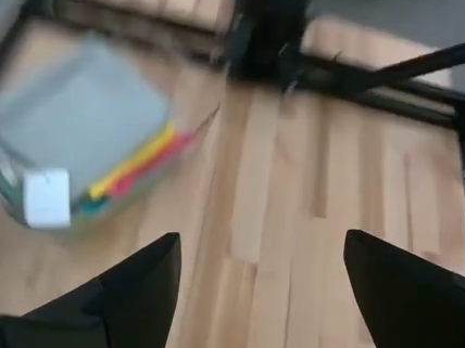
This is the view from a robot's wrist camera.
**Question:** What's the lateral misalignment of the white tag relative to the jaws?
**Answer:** Left by 6.7 inches

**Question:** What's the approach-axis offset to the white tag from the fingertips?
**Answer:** 7.6 inches

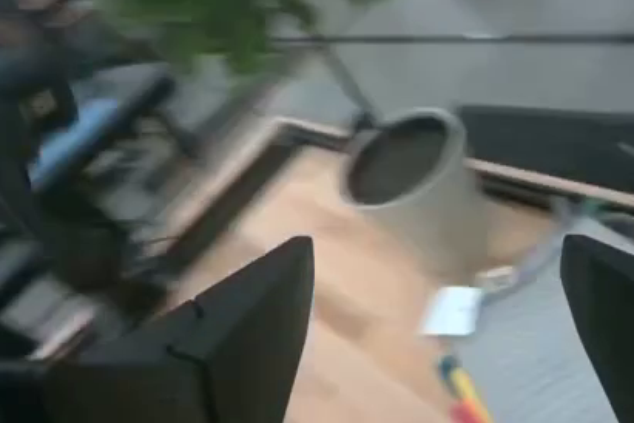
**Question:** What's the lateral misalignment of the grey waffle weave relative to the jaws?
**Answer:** Right by 2.9 inches

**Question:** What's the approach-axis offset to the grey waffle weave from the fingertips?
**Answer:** 6.0 inches

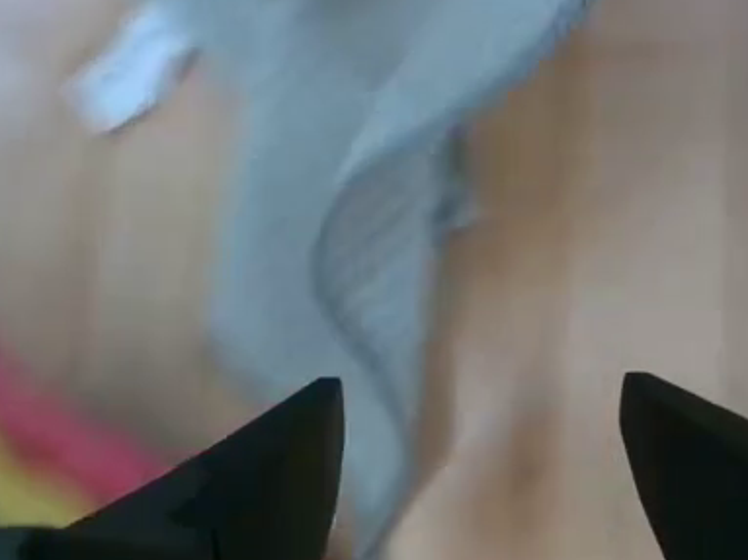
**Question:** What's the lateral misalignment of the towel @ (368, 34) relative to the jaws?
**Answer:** Left by 1.1 inches

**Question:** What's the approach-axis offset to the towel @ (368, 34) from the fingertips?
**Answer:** 5.0 inches

